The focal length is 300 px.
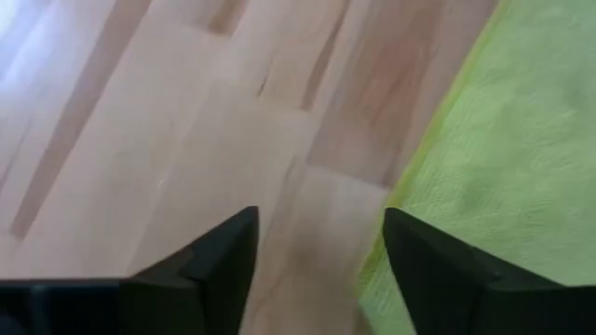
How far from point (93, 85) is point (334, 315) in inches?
5.58

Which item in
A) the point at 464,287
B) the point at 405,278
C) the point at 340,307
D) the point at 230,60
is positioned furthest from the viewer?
the point at 230,60

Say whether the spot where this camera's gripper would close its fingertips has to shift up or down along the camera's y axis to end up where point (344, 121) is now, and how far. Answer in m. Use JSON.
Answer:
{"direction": "up", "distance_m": 0.040}

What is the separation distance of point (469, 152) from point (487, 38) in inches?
2.32

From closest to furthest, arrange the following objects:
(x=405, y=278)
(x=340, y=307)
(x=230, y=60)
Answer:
1. (x=405, y=278)
2. (x=340, y=307)
3. (x=230, y=60)

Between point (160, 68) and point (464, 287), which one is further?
point (160, 68)

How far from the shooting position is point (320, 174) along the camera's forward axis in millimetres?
127

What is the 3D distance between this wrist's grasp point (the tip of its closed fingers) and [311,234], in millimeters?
15

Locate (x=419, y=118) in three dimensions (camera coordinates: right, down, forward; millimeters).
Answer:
(53, -23, 134)

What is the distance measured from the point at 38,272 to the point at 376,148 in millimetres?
144

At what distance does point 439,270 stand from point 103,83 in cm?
14.9

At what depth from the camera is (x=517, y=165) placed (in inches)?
5.15

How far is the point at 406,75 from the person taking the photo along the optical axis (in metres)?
0.14

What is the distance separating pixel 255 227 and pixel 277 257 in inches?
1.05

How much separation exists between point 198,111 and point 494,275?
119 mm

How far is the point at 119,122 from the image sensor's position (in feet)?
0.42

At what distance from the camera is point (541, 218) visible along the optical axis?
126mm

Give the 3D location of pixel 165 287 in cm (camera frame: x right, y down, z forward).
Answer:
(-2.0, 1.7, 4.4)

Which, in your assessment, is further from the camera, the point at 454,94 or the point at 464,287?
the point at 454,94

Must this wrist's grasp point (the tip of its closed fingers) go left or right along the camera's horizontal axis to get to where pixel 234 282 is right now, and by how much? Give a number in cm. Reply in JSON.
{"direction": "left", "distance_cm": 2.7}

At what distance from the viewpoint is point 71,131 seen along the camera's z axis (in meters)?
0.13

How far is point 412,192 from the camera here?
0.13 meters

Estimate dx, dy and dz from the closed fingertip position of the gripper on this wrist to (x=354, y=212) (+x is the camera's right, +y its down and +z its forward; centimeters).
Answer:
(1.2, -0.1, 1.5)

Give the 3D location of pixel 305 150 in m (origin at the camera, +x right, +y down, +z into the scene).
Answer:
(0.003, -0.008, 0.129)

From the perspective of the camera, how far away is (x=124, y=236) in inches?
4.70

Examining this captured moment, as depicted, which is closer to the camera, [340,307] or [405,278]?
[405,278]

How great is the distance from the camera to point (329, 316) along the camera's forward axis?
0.12 metres
